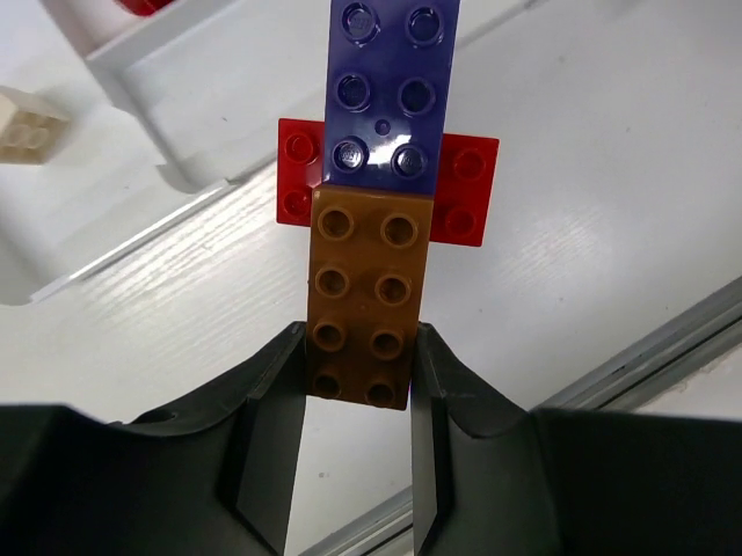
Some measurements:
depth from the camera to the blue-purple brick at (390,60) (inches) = 4
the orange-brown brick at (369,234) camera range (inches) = 5
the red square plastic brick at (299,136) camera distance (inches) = 5
